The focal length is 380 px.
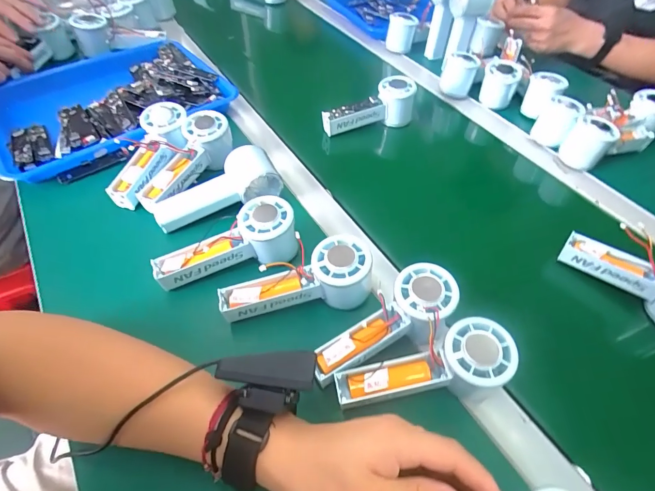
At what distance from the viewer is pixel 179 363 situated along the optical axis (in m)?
0.310

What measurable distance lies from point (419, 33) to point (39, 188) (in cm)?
72.1

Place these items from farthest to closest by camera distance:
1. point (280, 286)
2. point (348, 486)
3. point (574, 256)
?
1. point (574, 256)
2. point (280, 286)
3. point (348, 486)

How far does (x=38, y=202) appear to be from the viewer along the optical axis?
0.501 meters

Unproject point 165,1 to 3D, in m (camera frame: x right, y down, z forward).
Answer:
(-0.341, -0.517, 0.812)

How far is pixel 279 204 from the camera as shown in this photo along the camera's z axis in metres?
0.402

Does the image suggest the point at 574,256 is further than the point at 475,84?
No

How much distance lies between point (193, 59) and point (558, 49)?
707 millimetres

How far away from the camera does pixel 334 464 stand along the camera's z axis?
0.237 metres

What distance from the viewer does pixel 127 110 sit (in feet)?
1.891

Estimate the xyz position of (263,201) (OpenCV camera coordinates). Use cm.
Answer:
(-6.7, -4.7, 40.6)

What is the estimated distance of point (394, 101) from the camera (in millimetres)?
575

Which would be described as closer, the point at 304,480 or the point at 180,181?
the point at 304,480

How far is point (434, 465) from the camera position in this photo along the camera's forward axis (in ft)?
0.773

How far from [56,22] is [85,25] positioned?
48mm

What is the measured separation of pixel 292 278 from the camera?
37.5 centimetres

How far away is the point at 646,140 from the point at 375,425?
62.7cm

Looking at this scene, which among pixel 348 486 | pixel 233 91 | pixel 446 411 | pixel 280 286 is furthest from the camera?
pixel 233 91

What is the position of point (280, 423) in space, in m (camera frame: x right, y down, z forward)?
(-0.033, 0.128, 0.271)

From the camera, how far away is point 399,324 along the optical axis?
0.345 m

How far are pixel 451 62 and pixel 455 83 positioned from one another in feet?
0.117

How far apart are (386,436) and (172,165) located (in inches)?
15.66

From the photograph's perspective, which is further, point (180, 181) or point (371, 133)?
point (371, 133)
